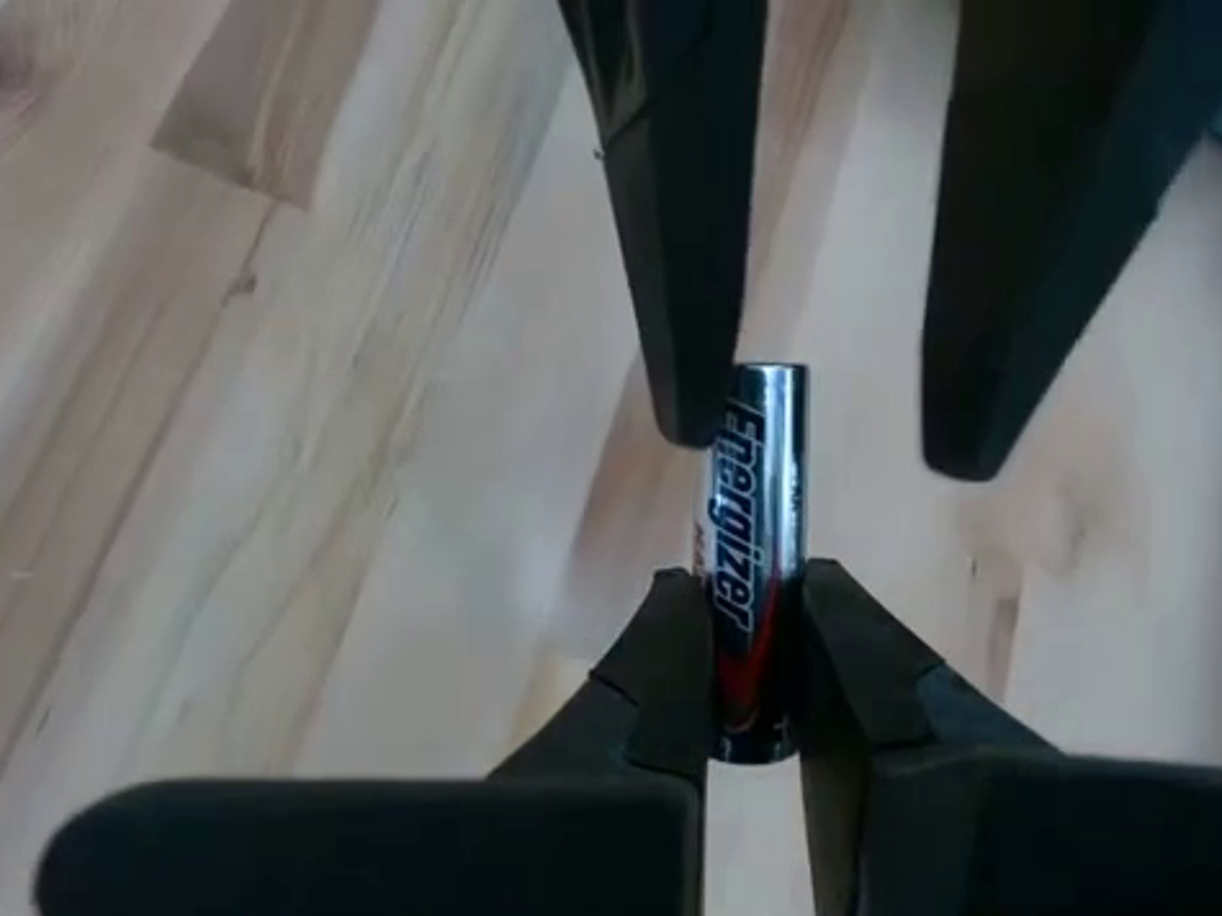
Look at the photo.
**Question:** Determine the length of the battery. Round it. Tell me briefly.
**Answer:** Judging from the image, the battery is about 2in long.

